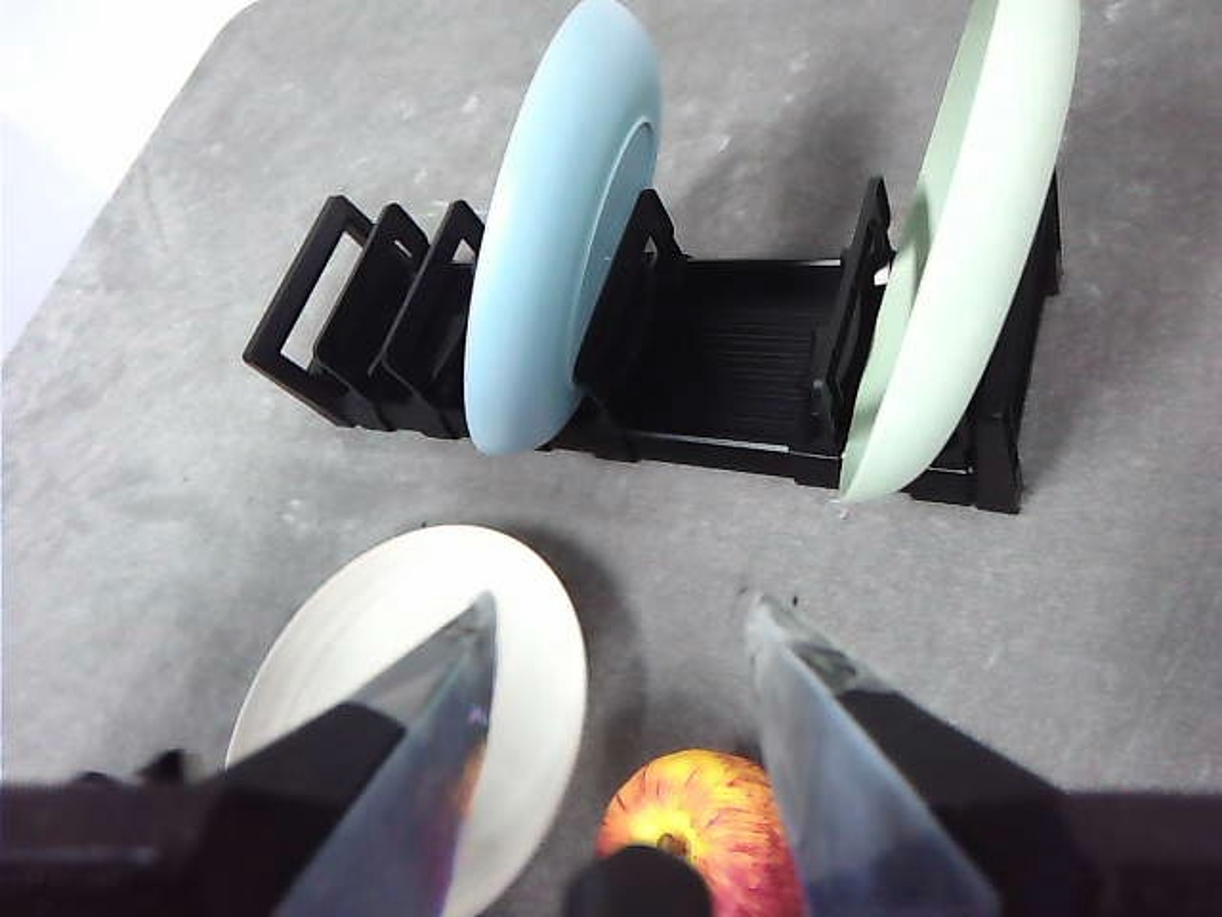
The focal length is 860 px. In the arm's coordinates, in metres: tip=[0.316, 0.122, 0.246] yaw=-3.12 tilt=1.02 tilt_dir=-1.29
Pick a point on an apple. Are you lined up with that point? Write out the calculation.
Apple: at (697, 803)
Spot straight below the gripper: (866, 863)
Gap right in the picture ≈ -0.043 m
Gap up in the picture ≈ 0.011 m
Picture right, in the arm's axes = (cos(yaw), sin(yaw)) = (cos(-3.12), sin(-3.12)) = (-1.000, -0.022)
Picture up, in the arm's axes = (-sin(yaw), cos(yaw)) = (0.022, -1.000)
Move = gap right * picture right + gap up * picture up = -0.043 * (-1.000, -0.022) + 0.011 * (0.022, -1.000) = (0.043, -0.010) m
New position = tip + move = (0.316, 0.122) + (0.043, -0.010) = (0.359, 0.112) m
Distance to move = sqrt(0.043^2 + (-0.010)^2) = 0.044 m
Lined up (within 0.02 m)? 0.044 >= 0.02, so no
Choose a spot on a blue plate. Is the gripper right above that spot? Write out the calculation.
Blue plate: at (583, 144)
Spot straight below the gripper: (866, 863)
Gap right in the picture ≈ -0.037 m
Gap up in the picture ≈ 0.200 m
Picture right, in the arm's axes = (cos(yaw), sin(yaw)) = (cos(-3.12), sin(-3.12)) = (-1.000, -0.022)
Picture up, in the arm's axes = (-sin(yaw), cos(yaw)) = (0.022, -1.000)
Move = gap right * picture right + gap up * picture up = -0.037 * (-1.000, -0.022) + 0.200 * (0.022, -1.000) = (0.041, -0.199) m
New position = tip + move = (0.316, 0.122) + (0.041, -0.199) = (0.357, -0.077) m
Distance to move = sqrt(0.041^2 + (-0.199)^2) = 0.203 m
Lined up (within 0.02 m)? 0.203 >= 0.02, so no
